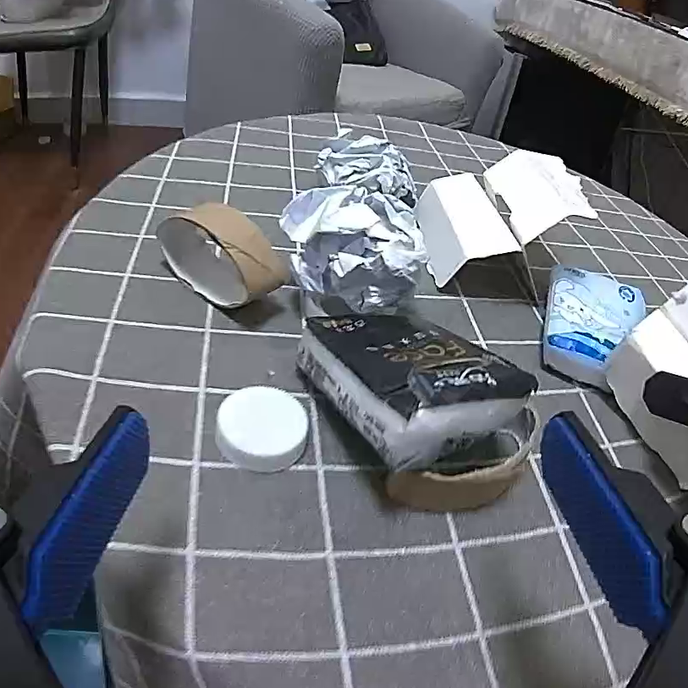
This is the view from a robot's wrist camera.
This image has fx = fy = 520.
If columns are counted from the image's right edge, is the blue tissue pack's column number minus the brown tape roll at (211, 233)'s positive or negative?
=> negative
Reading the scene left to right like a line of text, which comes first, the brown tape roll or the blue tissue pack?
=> the brown tape roll
